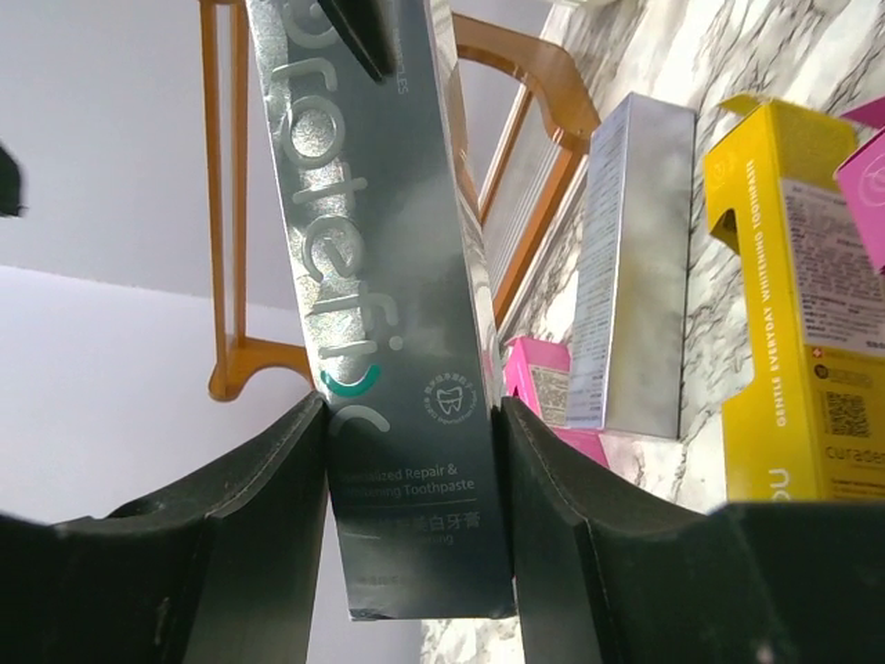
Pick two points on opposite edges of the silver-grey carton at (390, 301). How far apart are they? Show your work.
True span ≈ 13.0 cm
Edge pixels: (356, 60), (435, 618)
Span in the image = √((435 - 356)² + (618 - 60)²) = 564 px
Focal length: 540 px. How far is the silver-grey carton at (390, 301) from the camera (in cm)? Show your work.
Distance from the camera = focal length · true span / span in the image = 540 · 13.0 / 564 = 12.4 cm
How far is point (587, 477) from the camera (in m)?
0.087
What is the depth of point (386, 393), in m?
0.124
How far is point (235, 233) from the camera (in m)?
0.557
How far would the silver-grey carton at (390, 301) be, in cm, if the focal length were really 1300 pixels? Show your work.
Distance from the camera = focal length · true span / span in the image = 1300 · 13.0 / 564 = 30.0 cm
